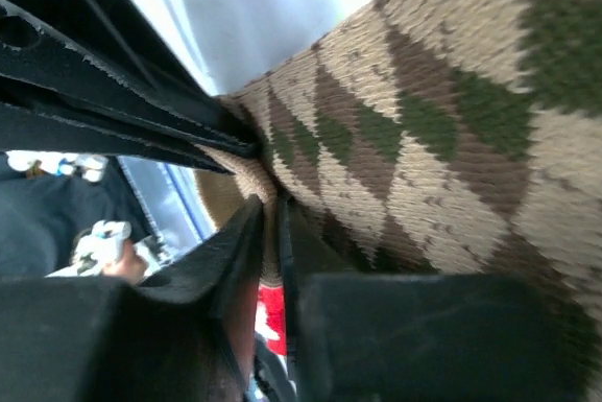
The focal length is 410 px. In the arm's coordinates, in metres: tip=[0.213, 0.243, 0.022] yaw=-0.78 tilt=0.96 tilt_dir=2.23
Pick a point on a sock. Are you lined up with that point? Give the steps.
Sock: at (444, 113)
Going straight down, the gripper lands at: (271, 203)
Gap right in the picture ≈ 0.053 m
Gap up in the picture ≈ 0.075 m
Picture right, in the arm's axes = (cos(yaw), sin(yaw)) = (cos(-0.78), sin(-0.78)) = (0.711, -0.703)
Picture up, in the arm's axes = (-sin(yaw), cos(yaw)) = (0.703, 0.711)
Move = gap right * picture right + gap up * picture up = 0.053 * (0.711, -0.703) + 0.075 * (0.703, 0.711) = (0.090, 0.016) m
Target = tip + move = (0.213, 0.243) + (0.090, 0.016) = (0.303, 0.259) m
Length of the move = sqrt(0.090^2 + 0.016^2) = 0.091 m
Lined up (within 0.02 m)? 0.091 >= 0.02, so no
